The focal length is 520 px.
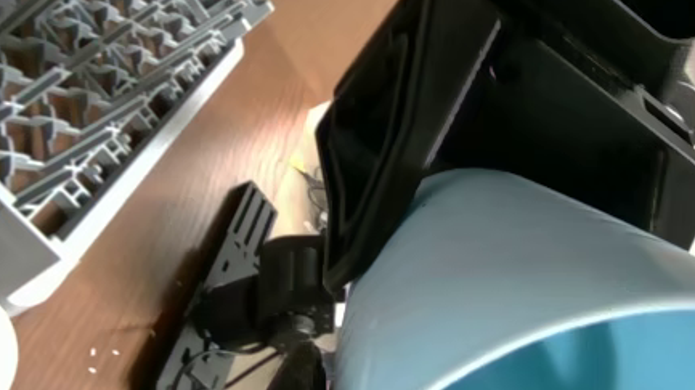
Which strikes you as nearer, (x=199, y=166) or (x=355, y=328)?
(x=355, y=328)

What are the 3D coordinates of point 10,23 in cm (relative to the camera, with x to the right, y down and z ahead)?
(-27.6, -14.0, 41.1)

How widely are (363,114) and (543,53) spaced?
0.164ft

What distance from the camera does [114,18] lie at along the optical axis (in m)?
0.53

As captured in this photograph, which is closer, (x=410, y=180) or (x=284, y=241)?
(x=410, y=180)

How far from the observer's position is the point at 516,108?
0.14 m

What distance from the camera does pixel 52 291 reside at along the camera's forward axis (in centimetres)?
39.7

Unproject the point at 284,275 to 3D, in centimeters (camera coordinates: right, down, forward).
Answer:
(-5.3, 6.7, 43.8)

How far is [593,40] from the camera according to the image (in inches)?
5.70

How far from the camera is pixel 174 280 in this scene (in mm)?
513

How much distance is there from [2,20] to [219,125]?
286 millimetres

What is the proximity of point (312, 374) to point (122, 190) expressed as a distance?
0.43m

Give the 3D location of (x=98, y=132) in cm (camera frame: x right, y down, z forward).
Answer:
(-22.0, -5.5, 45.1)

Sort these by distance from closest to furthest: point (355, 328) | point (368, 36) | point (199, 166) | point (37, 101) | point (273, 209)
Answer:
point (355, 328) → point (37, 101) → point (199, 166) → point (273, 209) → point (368, 36)

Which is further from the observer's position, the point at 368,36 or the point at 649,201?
the point at 368,36

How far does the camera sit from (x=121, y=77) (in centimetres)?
51.0

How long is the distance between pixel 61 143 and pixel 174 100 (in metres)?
0.16

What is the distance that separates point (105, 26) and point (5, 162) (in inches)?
7.84

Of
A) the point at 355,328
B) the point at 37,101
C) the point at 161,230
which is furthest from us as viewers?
the point at 161,230

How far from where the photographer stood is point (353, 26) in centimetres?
88.3

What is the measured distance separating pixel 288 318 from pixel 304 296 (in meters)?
0.02

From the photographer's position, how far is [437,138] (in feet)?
0.39

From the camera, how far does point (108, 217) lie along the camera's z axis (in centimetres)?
43.5
